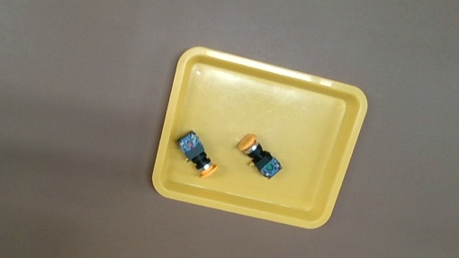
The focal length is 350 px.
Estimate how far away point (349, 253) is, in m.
0.68
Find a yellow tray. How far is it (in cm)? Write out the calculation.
Location: (304, 117)
Opposite edges: (165, 117), (348, 163)
Apparent size = √((348 − 165)² + (163 − 117)²) = 189 px
True size ≈ 33.3 cm
Depth = focal length × true size / apparent size = 350 × 33.3 / 189 = 61.7 cm
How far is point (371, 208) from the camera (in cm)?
66.1
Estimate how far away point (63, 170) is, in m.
0.63
